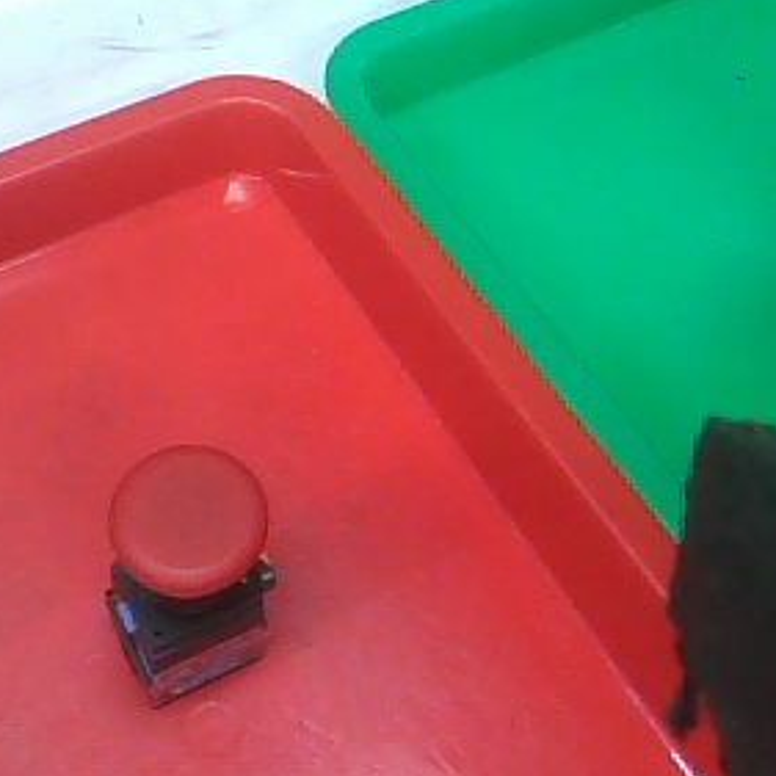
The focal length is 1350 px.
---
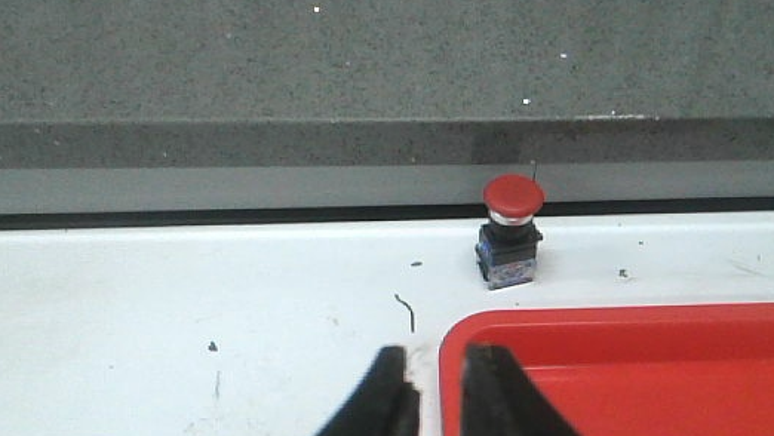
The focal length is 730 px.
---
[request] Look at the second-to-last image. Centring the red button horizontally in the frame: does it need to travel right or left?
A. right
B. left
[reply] A. right
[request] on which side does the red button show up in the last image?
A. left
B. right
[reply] B. right
